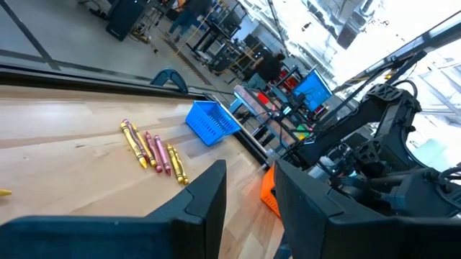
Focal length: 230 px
Which direction, left or right, aligns the end effector with the yellow crayon at (124, 126)?
Answer: left
For the fingertips, which is closer: the blue basket at (213, 124) or the red crayon at (151, 146)?
Answer: red crayon
